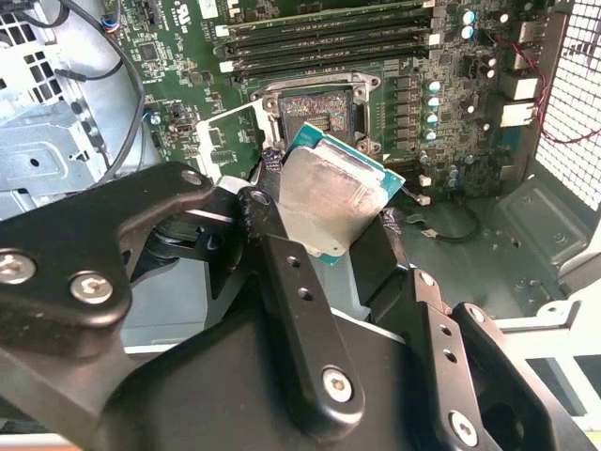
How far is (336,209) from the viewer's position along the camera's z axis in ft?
0.48

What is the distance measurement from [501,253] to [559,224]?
5.1cm

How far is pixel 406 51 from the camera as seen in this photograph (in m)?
0.27

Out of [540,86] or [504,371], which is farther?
[540,86]

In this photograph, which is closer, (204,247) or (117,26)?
(204,247)

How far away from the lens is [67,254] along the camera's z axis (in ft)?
0.21

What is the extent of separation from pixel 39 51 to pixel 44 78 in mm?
20

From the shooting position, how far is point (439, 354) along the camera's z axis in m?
0.08

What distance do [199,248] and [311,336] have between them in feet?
0.16

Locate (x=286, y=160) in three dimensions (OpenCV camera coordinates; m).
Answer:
(-0.004, -0.023, 0.135)

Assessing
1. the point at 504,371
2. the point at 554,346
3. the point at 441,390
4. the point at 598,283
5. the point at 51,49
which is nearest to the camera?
the point at 441,390

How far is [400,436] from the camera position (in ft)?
0.22

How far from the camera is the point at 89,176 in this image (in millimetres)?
251

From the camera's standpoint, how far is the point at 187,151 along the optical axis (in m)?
0.33

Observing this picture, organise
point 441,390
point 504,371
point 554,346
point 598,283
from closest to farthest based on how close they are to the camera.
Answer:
point 441,390
point 504,371
point 598,283
point 554,346

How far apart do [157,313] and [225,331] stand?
0.24 meters

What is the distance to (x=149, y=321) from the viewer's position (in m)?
0.28

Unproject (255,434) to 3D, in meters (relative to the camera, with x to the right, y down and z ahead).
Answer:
(-0.006, 0.032, 0.055)

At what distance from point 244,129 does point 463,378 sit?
273 millimetres

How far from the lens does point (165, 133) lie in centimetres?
31.8

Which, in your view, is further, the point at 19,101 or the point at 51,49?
the point at 51,49

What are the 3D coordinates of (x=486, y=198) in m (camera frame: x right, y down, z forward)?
(0.176, -0.023, 0.347)

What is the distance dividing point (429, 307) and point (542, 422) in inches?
1.33
